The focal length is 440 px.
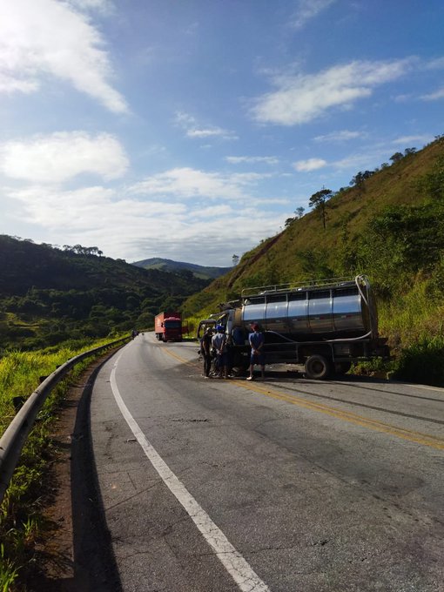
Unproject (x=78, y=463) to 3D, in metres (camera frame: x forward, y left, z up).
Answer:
(5.71, 1.87, -2.19)

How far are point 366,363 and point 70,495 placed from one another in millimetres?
11330

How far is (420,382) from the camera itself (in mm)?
11352

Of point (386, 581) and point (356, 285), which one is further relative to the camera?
point (356, 285)

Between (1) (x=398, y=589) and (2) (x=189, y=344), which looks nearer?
(1) (x=398, y=589)

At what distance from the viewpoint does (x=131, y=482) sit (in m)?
4.84

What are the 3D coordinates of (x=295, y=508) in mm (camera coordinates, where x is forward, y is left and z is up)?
(3865, -652, -1886)

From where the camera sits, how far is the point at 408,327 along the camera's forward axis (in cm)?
1478

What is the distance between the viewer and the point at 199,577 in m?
2.95

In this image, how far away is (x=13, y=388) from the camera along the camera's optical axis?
37.4ft

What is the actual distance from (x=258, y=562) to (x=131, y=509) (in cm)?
154

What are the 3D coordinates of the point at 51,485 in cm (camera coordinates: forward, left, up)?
(496, 193, -215)

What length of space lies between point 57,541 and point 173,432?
337cm

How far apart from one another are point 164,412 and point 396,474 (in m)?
5.10

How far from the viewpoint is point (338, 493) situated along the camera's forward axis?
4.15 metres

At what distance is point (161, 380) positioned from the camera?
14.1 metres

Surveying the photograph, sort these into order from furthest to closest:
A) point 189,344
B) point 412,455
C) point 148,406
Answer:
point 189,344, point 148,406, point 412,455

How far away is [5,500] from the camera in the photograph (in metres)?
4.23

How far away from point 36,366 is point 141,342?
3157cm

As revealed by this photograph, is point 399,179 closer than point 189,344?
No

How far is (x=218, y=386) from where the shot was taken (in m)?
12.0

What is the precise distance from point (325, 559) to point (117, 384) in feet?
37.9

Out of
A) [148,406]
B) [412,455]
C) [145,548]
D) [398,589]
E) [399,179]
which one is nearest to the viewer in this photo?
[398,589]
